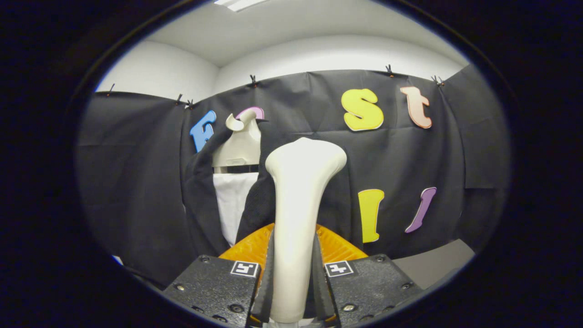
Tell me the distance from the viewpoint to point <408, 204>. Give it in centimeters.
Its depth is about 52 centimeters.

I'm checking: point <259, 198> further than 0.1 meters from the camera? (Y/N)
Y.

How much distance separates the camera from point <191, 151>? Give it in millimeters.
838 millimeters from the camera.

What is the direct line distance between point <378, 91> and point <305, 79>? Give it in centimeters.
They're about 40 centimeters apart.

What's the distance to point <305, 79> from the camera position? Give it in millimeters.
Roughly 665 millimeters.

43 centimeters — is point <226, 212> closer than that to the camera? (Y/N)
Y.

